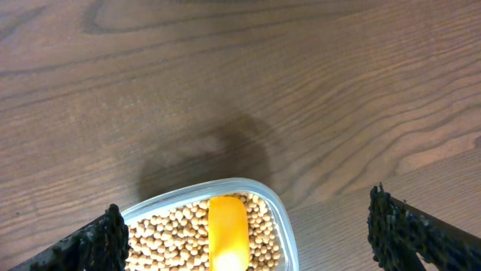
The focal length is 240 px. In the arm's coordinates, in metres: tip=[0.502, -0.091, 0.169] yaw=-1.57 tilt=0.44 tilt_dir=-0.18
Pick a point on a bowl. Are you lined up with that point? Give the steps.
Bowl: at (199, 192)
Where the gripper would land: (227, 175)
Gap right in the picture ≈ -0.023 m
Gap up in the picture ≈ -0.014 m
Picture right, in the arm's axes = (cos(yaw), sin(yaw)) = (cos(-1.57), sin(-1.57)) = (0.001, -1.000)
Picture up, in the arm's axes = (-sin(yaw), cos(yaw)) = (1.000, 0.001)
Move = gap right · picture right + gap up · picture up = -0.023 · (0.001, -1.000) + (-0.014) · (1.000, 0.001) = (-0.014, 0.023) m
New position = tip + move = (0.502, -0.091) + (-0.014, 0.023) = (0.488, -0.068) m
Distance to move = √((-0.014)² + 0.023²) = 0.027 m
Lined up (within 0.02 m)? 0.027 ≥ 0.02, so no
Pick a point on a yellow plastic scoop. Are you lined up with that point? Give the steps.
Yellow plastic scoop: at (229, 251)
Where the gripper would land: (227, 175)
Gap right in the picture ≈ 0.001 m
Gap up in the picture ≈ -0.053 m
Picture right, in the arm's axes = (cos(yaw), sin(yaw)) = (cos(-1.57), sin(-1.57)) = (0.001, -1.000)
Picture up, in the arm's axes = (-sin(yaw), cos(yaw)) = (1.000, 0.001)
Move = gap right · picture right + gap up · picture up = 0.001 · (0.001, -1.000) + (-0.053) · (1.000, 0.001) = (-0.053, -0.001) m
New position = tip + move = (0.502, -0.091) + (-0.053, -0.001) = (0.449, -0.092) m
Distance to move = √((-0.053)² + (-0.001)²) = 0.053 m
Lined up (within 0.02 m)? 0.053 ≥ 0.02, so no
